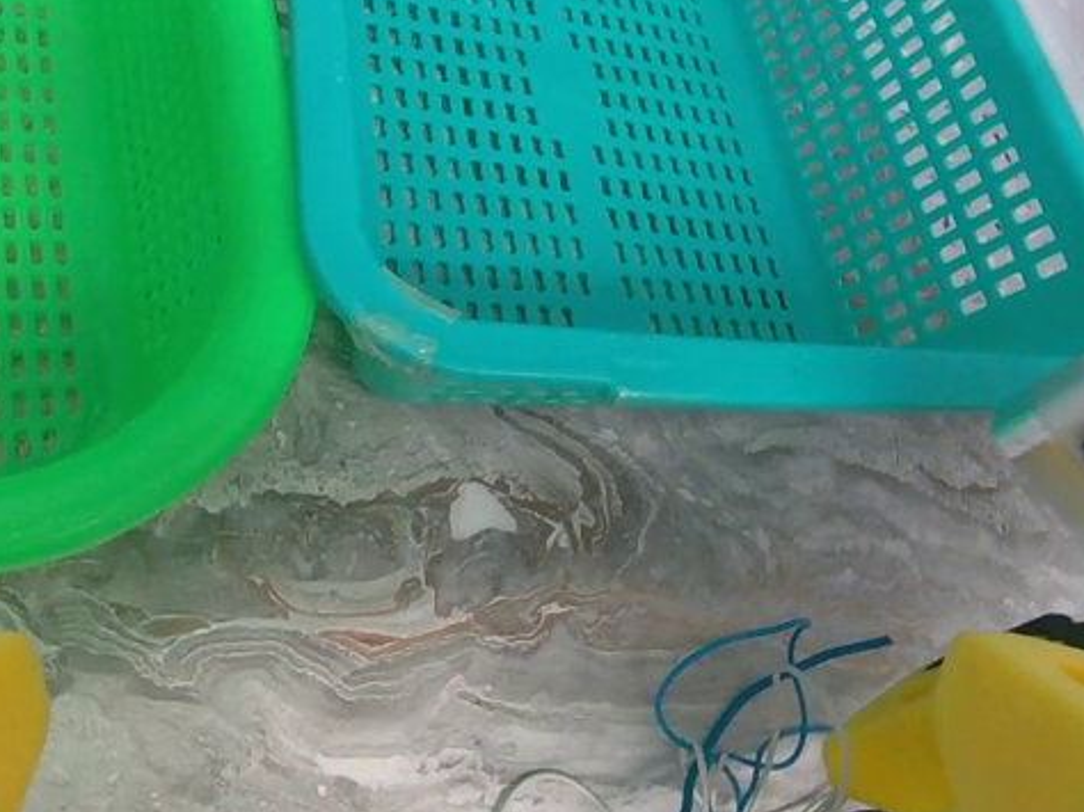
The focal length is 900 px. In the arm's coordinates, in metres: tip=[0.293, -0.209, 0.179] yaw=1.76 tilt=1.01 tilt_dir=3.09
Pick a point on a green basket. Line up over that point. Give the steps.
Green basket: at (24, 298)
Where the gripper would land: (259, 785)
Error right in the picture ~ -0.082 m
Error up in the picture ~ 0.122 m
Picture right, in the arm's axes = (cos(yaw), sin(yaw)) = (cos(1.76), sin(1.76)) = (-0.188, 0.982)
Picture up, in the arm's axes = (-sin(yaw), cos(yaw)) = (-0.982, -0.188)
Move = error right * picture right + error up * picture up = -0.082 * (-0.188, 0.982) + 0.122 * (-0.982, -0.188) = (-0.104, -0.103) m
Target = tip + move = (0.293, -0.209) + (-0.104, -0.103) = (0.189, -0.312) m
Length of the move = sqrt((-0.104)**2 + (-0.103)**2) = 0.146 m
Already lined up (within 0.02 m)? 0.146 >= 0.02, so no
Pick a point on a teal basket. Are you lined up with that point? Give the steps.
Teal basket: at (684, 110)
Where the gripper would land: (259, 785)
Error right in the picture ~ 0.148 m
Error up in the picture ~ 0.268 m
Picture right, in the arm's axes = (cos(yaw), sin(yaw)) = (cos(1.76), sin(1.76)) = (-0.188, 0.982)
Picture up, in the arm's axes = (-sin(yaw), cos(yaw)) = (-0.982, -0.188)
Move = error right * picture right + error up * picture up = 0.148 * (-0.188, 0.982) + 0.268 * (-0.982, -0.188) = (-0.291, 0.095) m
Target = tip + move = (0.293, -0.209) + (-0.291, 0.095) = (0.002, -0.114) m
Length of the move = sqrt((-0.291)**2 + 0.095**2) = 0.306 m
Lined up (within 0.02 m)? 0.306 >= 0.02, so no
